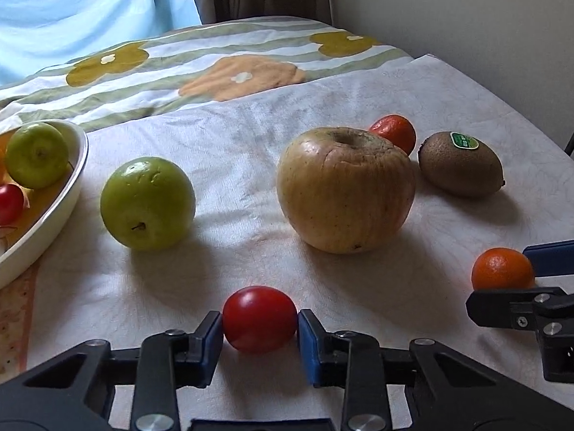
Would a robot be mistaken if it reported that the large yellow apple at column 346, row 188 appears left of the kiwi in the camera image?
A: no
B: yes
A
Suppose the planner flips the frame vertically. Which side, left or right, holds the kiwi?
A: right
B: left
A
If they were matching objects, which would take up more pixels in this wrist-camera shot, the kiwi or the small red tomato at column 260, row 319?
A: the small red tomato
B: the kiwi
A
Would moving the gripper leftward in the image take it from the small red tomato at column 260, row 319 toward the green apple at column 146, row 203?
A: no
B: yes
B
